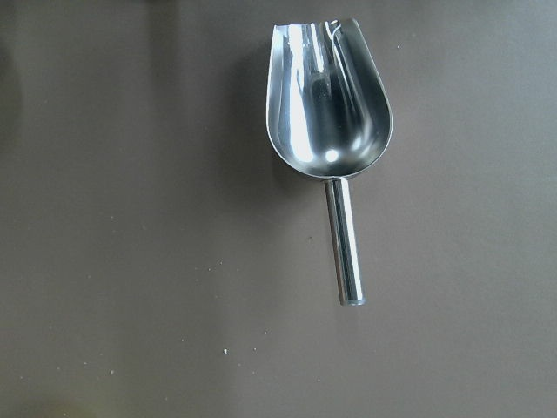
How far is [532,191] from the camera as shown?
0.351 meters

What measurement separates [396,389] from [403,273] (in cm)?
10.0

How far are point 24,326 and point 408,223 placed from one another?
1.114 feet

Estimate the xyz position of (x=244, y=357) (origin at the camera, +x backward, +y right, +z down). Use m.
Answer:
(-0.343, -0.030, 0.128)

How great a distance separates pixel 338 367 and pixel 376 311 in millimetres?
58

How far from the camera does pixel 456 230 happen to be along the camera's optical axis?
0.349 m

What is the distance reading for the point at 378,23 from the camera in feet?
1.159

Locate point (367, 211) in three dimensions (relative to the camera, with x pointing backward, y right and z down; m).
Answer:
(-0.348, 0.076, 0.003)

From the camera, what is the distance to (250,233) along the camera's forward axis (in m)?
0.346

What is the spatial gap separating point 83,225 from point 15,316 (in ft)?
0.315

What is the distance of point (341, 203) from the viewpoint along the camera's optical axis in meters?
0.300

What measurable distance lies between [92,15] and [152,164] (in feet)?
0.461

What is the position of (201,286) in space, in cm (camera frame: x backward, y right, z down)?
(-34.4, -6.7, 6.7)

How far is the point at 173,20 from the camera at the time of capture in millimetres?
350

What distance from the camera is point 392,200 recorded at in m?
0.349

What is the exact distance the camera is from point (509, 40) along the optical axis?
35.5 cm

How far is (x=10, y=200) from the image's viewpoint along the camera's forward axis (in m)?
0.343

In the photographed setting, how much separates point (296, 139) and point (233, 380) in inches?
8.23
